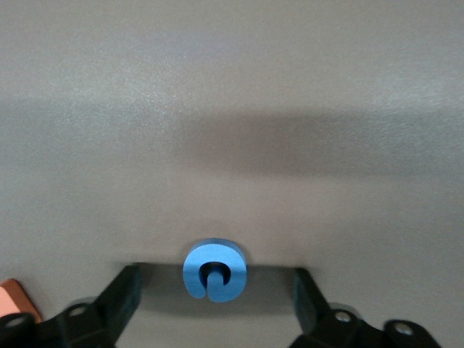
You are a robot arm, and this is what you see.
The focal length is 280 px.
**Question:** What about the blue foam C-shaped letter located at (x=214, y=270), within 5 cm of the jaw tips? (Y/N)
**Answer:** Y

